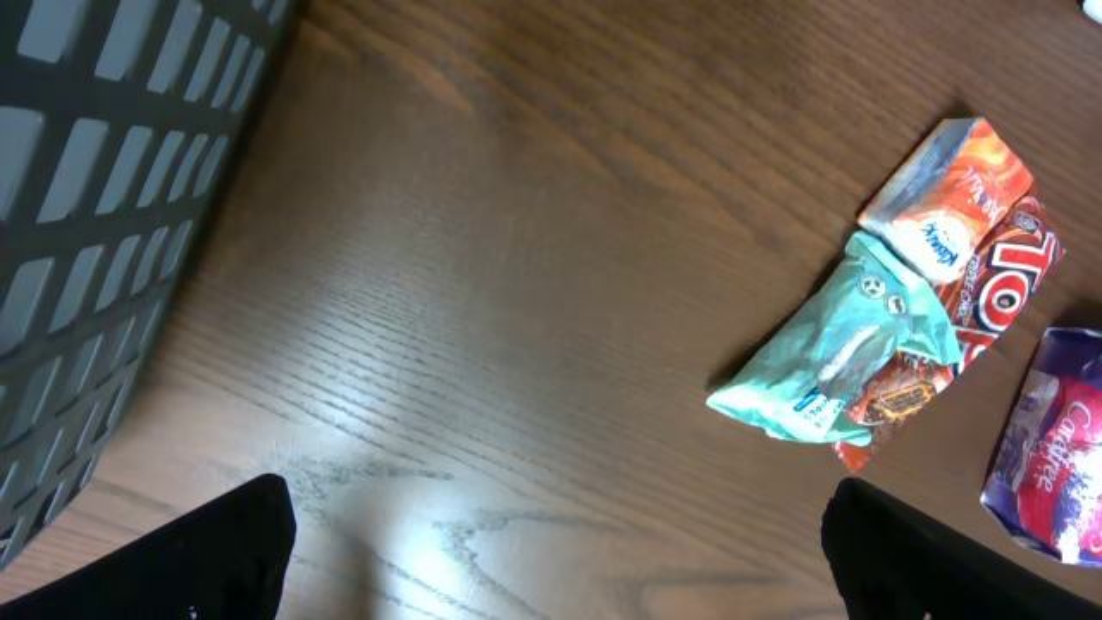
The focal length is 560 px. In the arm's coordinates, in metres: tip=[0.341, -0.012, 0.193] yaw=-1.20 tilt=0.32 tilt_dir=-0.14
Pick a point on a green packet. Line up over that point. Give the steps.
Green packet: pixel (873, 316)
Going straight down, the gripper lands at: (490, 306)
Error right in the image ≈ 0.190 m
Error up in the image ≈ -0.001 m
Image right, in the arm's axes = (cos(yaw), sin(yaw)) = (cos(-1.20), sin(-1.20)) = (0.362, -0.932)
Image up, in the arm's axes = (-sin(yaw), cos(yaw)) = (0.932, 0.362)
Move = error right × image right + error up × image up = 0.190 × (0.362, -0.932) + (-0.001) × (0.932, 0.362) = (0.068, -0.177) m
Goal = tip + move = (0.341, -0.012) + (0.068, -0.177) = (0.409, -0.189) m
Distance to move = √(0.068² + (-0.177)²) = 0.190 m
Lined up already (within 0.02 m)? 0.190 ≥ 0.02, so no
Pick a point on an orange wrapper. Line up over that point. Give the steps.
Orange wrapper: pixel (947, 197)
Going straight down, the gripper lands at: (490, 306)
Error right in the image ≈ 0.227 m
Error up in the image ≈ 0.059 m
Image right, in the arm's axes = (cos(yaw), sin(yaw)) = (cos(-1.20), sin(-1.20)) = (0.362, -0.932)
Image up, in the arm's axes = (-sin(yaw), cos(yaw)) = (0.932, 0.362)
Move = error right × image right + error up × image up = 0.227 × (0.362, -0.932) + 0.059 × (0.932, 0.362) = (0.137, -0.190) m
Goal = tip + move = (0.341, -0.012) + (0.137, -0.190) = (0.478, -0.202) m
Distance to move = √(0.137² + (-0.190)²) = 0.234 m
Lined up already (within 0.02 m)? 0.234 ≥ 0.02, so no
